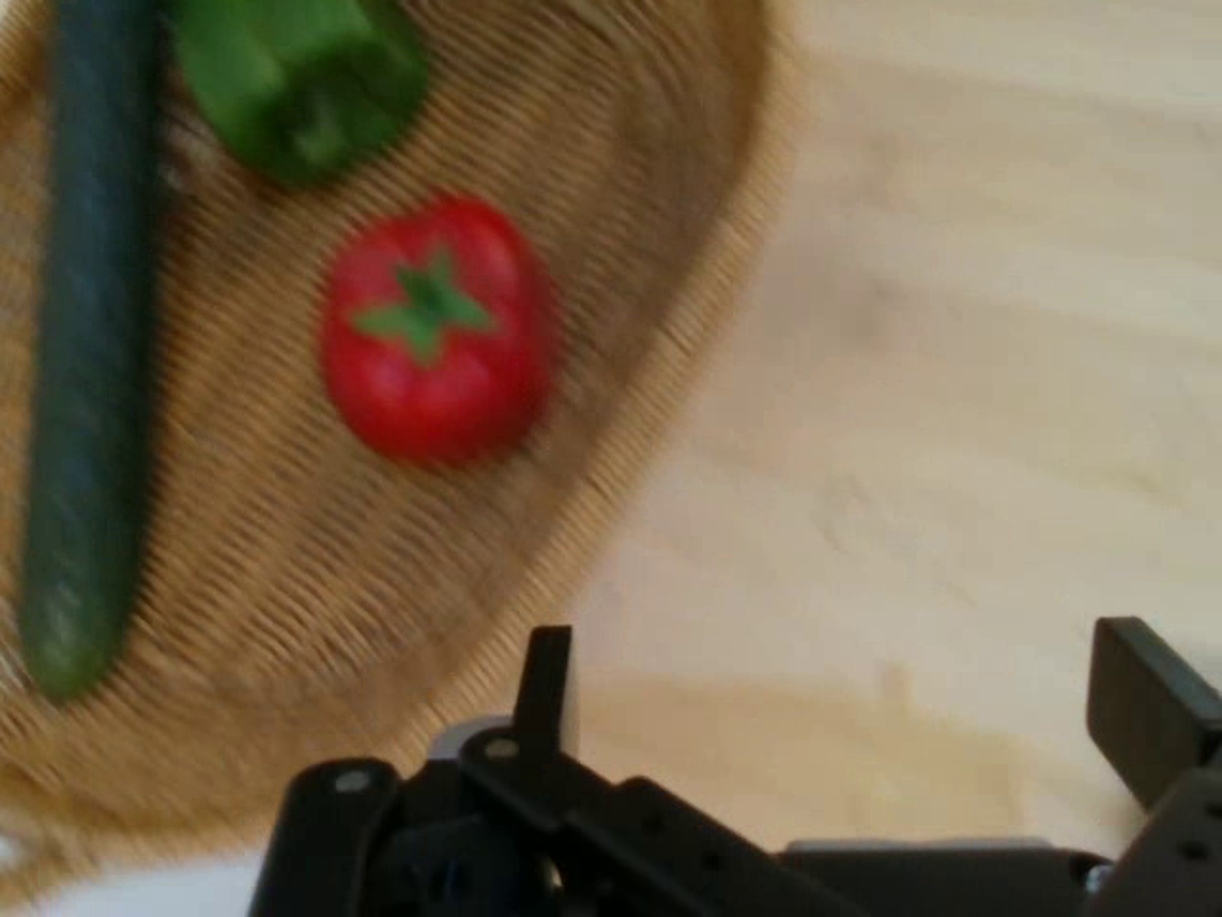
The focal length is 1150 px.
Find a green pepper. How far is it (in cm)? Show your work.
Location: (296, 77)
Endpoints: (189, 93), (424, 93)
Apparent size = 424 - 189 = 235 px
True size ≈ 7.3 cm
Depth = focal length · true size / apparent size = 1150 · 7.3 / 235 = 35.7 cm
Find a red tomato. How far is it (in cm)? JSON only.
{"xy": [438, 329], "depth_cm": 33.4}
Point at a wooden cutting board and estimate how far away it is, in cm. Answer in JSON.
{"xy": [957, 383], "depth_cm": 35.5}
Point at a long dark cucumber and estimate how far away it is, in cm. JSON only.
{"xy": [88, 383], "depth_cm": 36.7}
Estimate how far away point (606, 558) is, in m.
0.371
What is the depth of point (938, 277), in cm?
36.3
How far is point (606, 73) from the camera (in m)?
0.377
